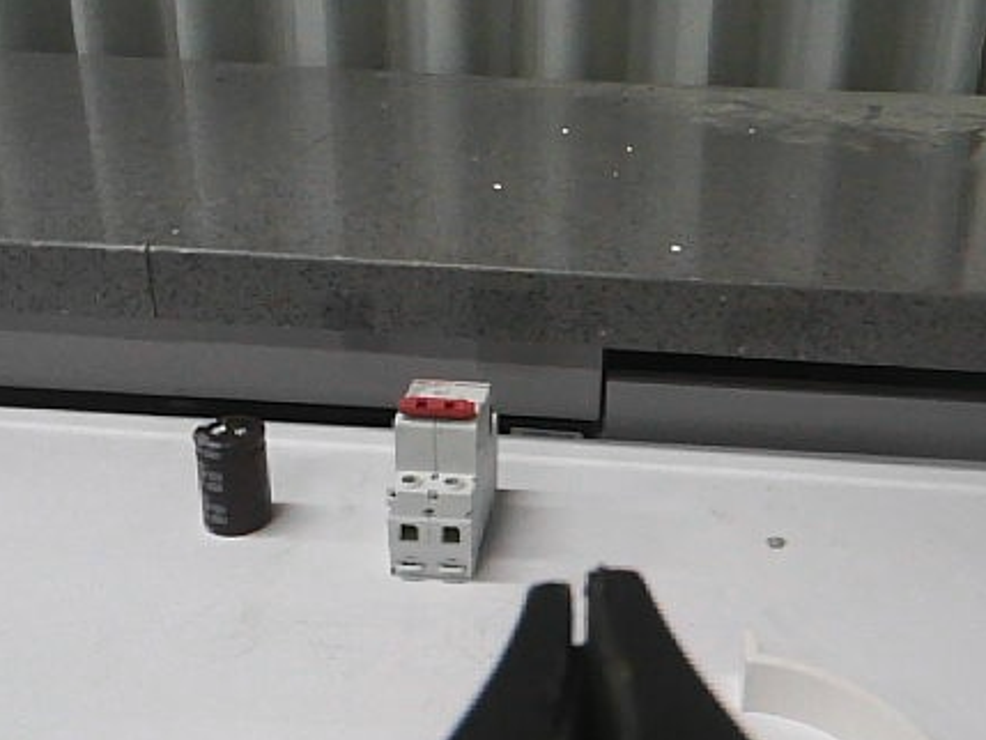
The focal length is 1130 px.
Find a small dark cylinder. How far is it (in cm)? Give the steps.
Position in the image: (233, 440)
Endpoints: (226, 416), (239, 533)
Apparent size = √((239 - 226)² + (533 - 416)²) = 118 px
Physical size ≈ 5.2 cm
Distance = focal length · physical size / apparent size = 1130 · 5.2 / 118 = 49.8 cm
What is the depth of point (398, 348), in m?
0.588
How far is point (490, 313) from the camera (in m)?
0.563
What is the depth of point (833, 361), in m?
0.556
